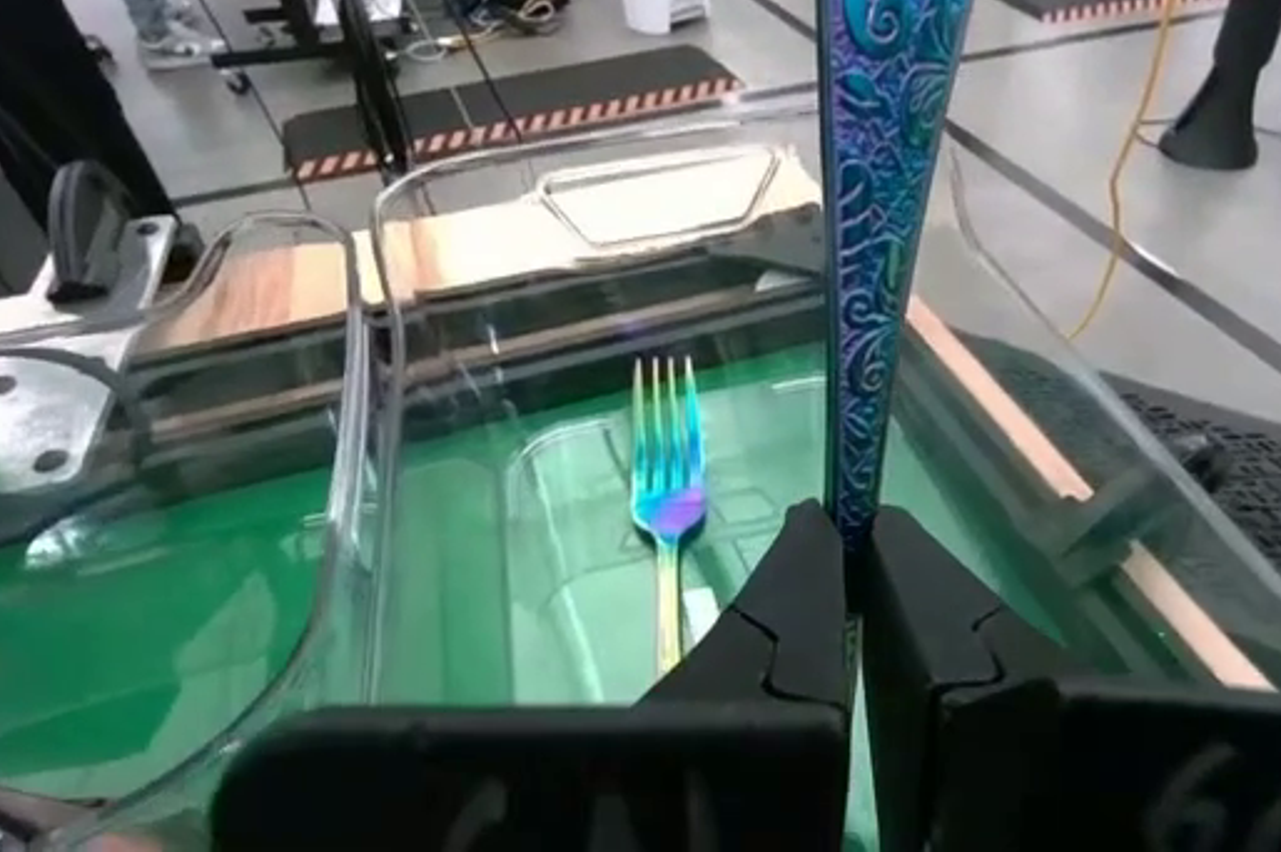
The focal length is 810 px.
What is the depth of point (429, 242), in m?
0.405
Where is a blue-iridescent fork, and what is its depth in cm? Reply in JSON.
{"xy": [666, 412], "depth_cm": 30.0}
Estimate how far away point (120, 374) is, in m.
0.307
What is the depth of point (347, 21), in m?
1.034
